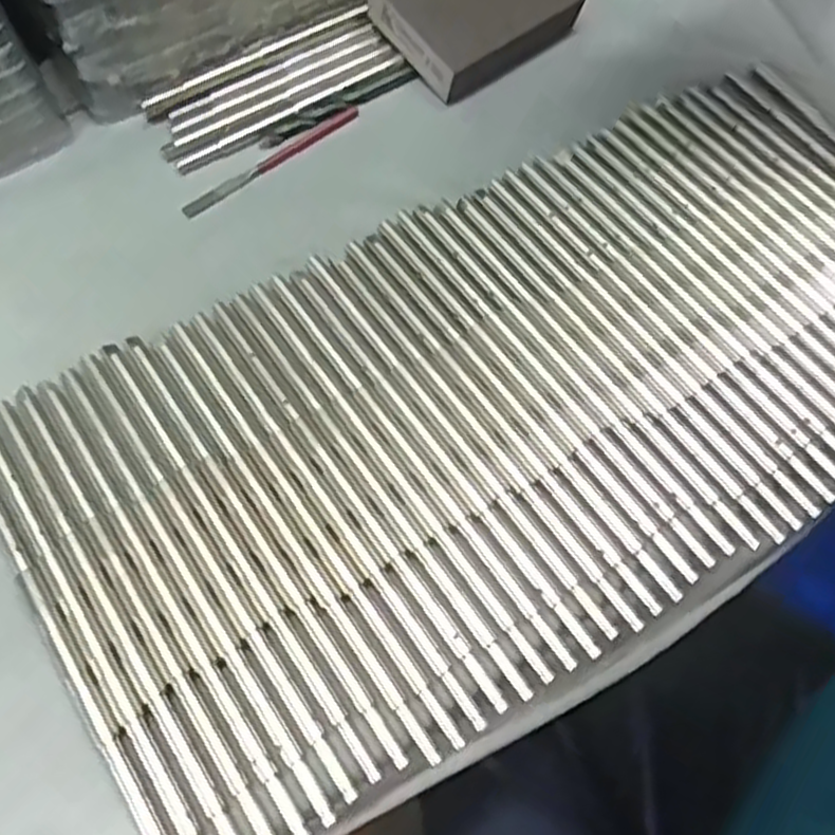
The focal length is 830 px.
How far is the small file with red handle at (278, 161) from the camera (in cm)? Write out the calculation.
Endpoints: (184, 215), (358, 108)
True size ~ 10.4 cm
Apparent size = sqrt((358 - 184)**2 + (215 - 108)**2) = 204 px
Distance = focal length * true size / apparent size = 830 * 10.4 / 204 = 42.3 cm
